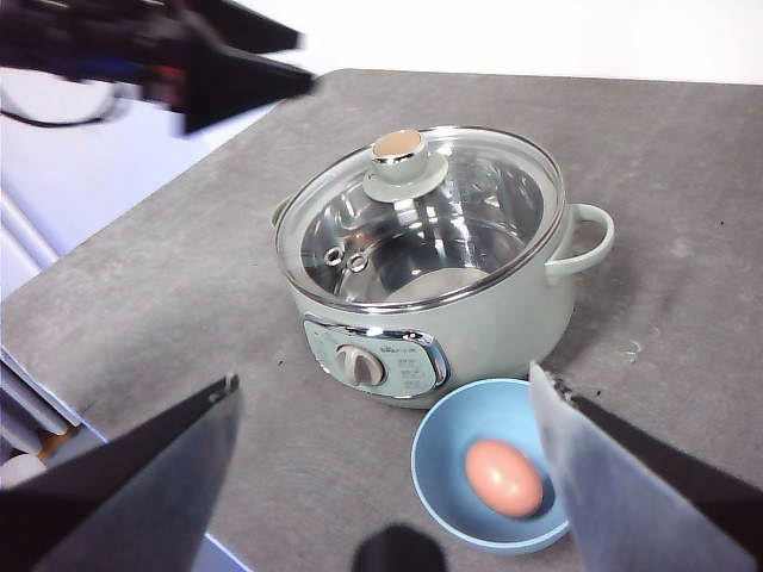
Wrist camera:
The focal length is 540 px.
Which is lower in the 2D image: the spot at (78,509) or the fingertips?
In the 2D image, the spot at (78,509) appears lower than the fingertips.
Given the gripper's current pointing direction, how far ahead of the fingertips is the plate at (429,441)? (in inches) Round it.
Around 8 inches to go.
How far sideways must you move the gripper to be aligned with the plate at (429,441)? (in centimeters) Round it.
3 centimeters to the right, roughly.
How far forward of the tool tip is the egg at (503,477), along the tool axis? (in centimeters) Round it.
17 centimeters in the pointing direction.
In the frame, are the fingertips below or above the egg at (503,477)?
The fingertips appear above the egg at (503,477) in the frame.
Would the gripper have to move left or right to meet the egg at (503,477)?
Right, I think.
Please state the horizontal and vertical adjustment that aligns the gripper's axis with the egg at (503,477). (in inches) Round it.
You'd move 3 inches to the right and 7 inches down.
